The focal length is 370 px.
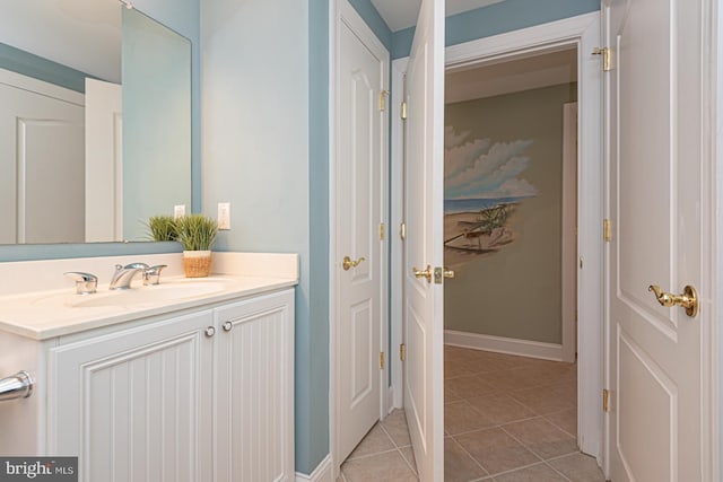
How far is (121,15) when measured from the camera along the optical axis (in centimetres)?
144

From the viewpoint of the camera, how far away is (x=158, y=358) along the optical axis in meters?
0.92

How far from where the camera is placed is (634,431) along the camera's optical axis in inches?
49.8

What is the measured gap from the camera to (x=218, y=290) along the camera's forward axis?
122 centimetres

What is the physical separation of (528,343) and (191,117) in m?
3.13

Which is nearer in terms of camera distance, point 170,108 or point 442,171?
point 442,171

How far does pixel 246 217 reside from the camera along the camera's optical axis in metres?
1.58

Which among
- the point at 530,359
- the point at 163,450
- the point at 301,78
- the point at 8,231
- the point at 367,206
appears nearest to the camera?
the point at 163,450

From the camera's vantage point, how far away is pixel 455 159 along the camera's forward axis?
141 inches

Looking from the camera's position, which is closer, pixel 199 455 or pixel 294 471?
pixel 199 455

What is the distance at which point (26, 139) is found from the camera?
1166mm

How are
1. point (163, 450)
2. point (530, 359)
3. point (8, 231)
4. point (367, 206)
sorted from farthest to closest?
point (530, 359) > point (367, 206) > point (8, 231) > point (163, 450)

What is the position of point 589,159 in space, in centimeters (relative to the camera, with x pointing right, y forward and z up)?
(110, 178, 39)

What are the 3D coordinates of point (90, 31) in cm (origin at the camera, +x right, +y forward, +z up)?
(-100, 136, 78)

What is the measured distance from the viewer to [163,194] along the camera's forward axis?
1.59 m

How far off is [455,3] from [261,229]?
5.46 feet

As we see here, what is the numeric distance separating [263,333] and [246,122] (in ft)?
2.96

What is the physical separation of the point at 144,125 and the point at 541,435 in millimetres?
2474

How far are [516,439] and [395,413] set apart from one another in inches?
27.1

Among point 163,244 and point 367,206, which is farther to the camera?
point 367,206

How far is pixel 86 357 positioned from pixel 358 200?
134 cm

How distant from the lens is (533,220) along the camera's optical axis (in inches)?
128

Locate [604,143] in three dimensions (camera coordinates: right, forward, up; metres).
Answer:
(1.08, 1.64, 0.43)
